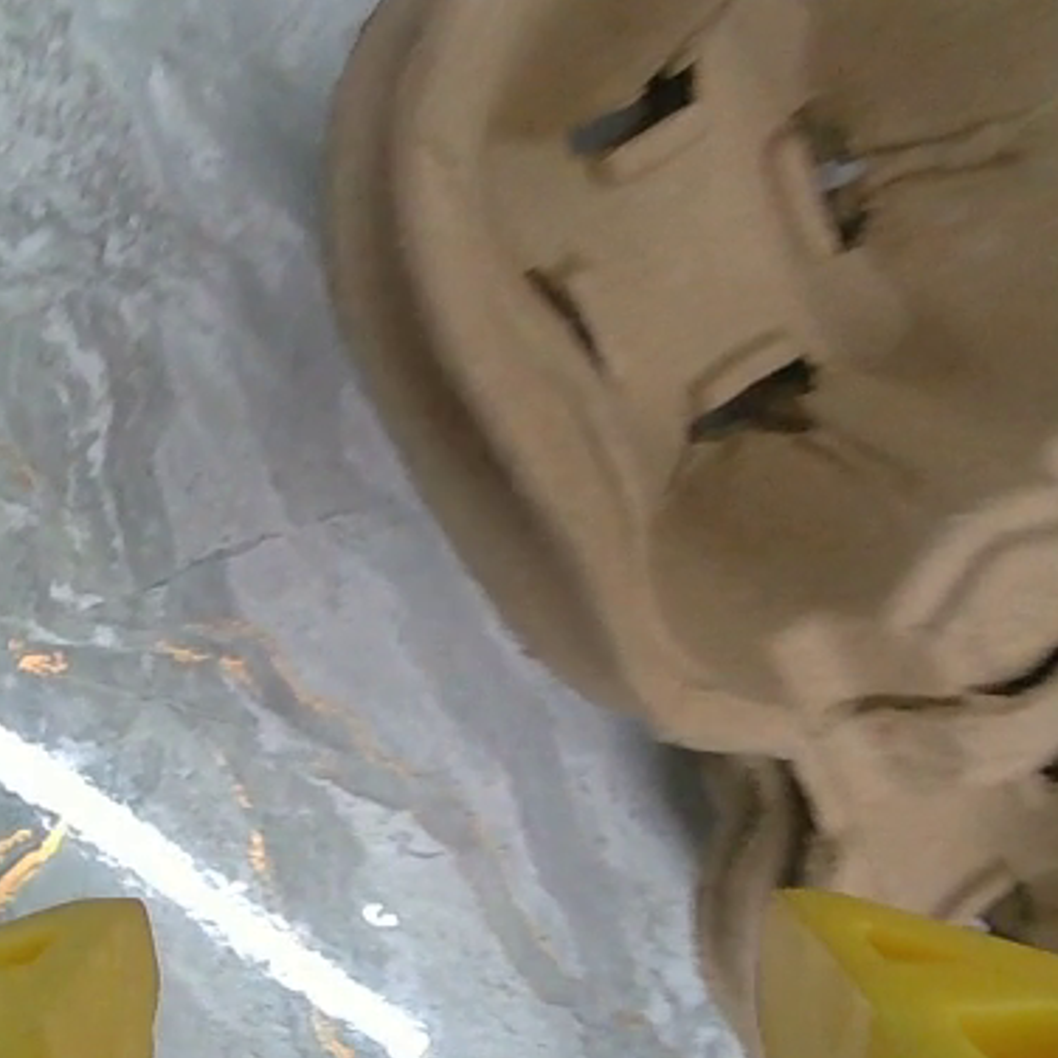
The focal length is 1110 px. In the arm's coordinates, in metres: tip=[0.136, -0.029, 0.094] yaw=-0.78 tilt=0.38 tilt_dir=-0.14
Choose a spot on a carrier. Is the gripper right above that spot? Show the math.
Carrier: pixel (845, 341)
Where the gripper would land: (280, 646)
Error right in the picture ≈ 0.084 m
Error up in the picture ≈ 0.047 m
Picture right, in the arm's axes = (cos(yaw), sin(yaw)) = (cos(-0.78), sin(-0.78)) = (0.711, -0.703)
Picture up, in the arm's axes = (-sin(yaw), cos(yaw)) = (0.703, 0.711)
Move = error right × picture right + error up × picture up = 0.084 × (0.711, -0.703) + 0.047 × (0.703, 0.711) = (0.093, -0.026) m
New position = tip + move = (0.136, -0.029) + (0.093, -0.026) = (0.229, -0.055) m
Length of the move = √(0.093² + (-0.026)²) = 0.097 m
Lined up (within 0.02 m)? 0.097 ≥ 0.02, so no
